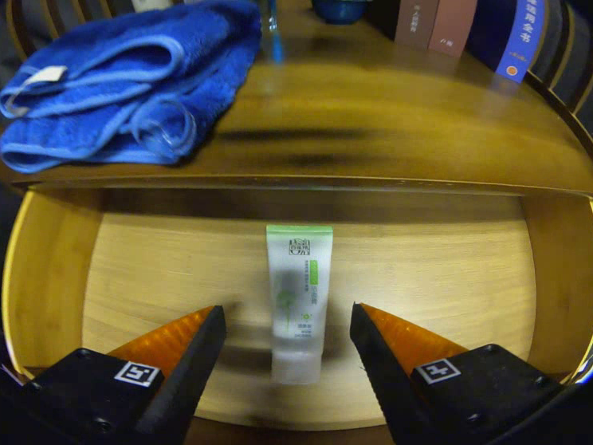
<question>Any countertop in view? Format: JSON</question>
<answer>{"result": true}</answer>
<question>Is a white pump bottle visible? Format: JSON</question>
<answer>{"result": false}</answer>
